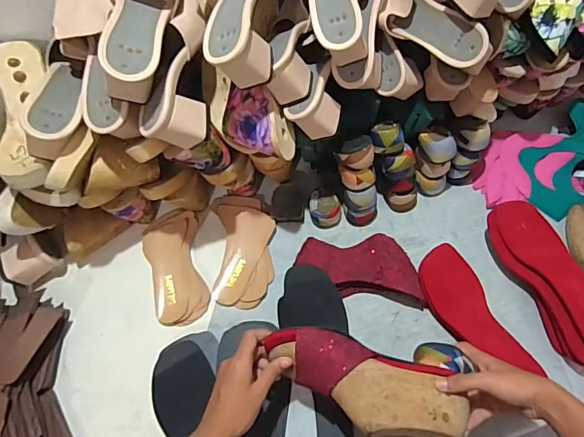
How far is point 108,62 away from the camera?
0.47m

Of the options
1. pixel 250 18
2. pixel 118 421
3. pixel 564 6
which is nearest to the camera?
pixel 250 18

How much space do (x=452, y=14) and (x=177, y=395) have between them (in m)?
0.61

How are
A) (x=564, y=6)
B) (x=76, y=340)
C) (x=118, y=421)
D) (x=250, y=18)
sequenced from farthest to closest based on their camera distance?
(x=76, y=340) → (x=118, y=421) → (x=564, y=6) → (x=250, y=18)

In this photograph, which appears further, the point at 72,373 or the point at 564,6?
the point at 72,373

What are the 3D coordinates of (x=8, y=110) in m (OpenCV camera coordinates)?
(-0.366, -0.145, 0.631)

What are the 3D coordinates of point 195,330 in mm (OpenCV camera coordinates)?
(-133, 161, 670)

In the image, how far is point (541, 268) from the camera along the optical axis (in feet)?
1.94

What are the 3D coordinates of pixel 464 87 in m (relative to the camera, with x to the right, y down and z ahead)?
(0.240, -0.182, 0.573)

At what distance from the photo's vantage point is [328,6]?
50.8 cm

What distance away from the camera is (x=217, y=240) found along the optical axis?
0.73 meters

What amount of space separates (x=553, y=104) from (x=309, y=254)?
527 mm

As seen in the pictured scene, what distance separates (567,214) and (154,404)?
2.222ft

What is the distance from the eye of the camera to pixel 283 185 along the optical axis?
73.5 cm

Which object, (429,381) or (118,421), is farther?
(118,421)

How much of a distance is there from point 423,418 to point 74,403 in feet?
1.54

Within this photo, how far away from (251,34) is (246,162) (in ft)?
0.76

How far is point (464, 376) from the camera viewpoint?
0.48m

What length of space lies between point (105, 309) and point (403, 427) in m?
0.47

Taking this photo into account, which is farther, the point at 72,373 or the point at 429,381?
the point at 72,373

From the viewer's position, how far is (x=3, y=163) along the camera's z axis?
58.9 cm

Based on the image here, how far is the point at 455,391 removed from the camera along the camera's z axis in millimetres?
480

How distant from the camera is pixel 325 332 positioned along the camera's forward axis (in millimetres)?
540
